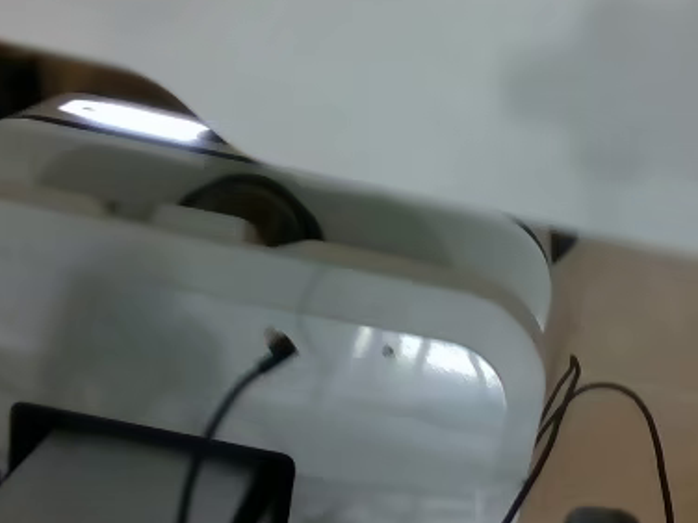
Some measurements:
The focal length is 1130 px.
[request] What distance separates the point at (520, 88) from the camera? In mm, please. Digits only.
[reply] 398
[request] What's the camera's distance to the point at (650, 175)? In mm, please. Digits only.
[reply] 400
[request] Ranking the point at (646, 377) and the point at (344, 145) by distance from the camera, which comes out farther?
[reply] point at (646, 377)
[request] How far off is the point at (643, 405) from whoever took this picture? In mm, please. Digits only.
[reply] 1536
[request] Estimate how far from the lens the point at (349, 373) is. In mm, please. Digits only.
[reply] 768
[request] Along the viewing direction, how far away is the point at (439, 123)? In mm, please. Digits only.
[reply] 408
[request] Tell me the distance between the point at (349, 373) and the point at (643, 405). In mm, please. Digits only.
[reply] 876
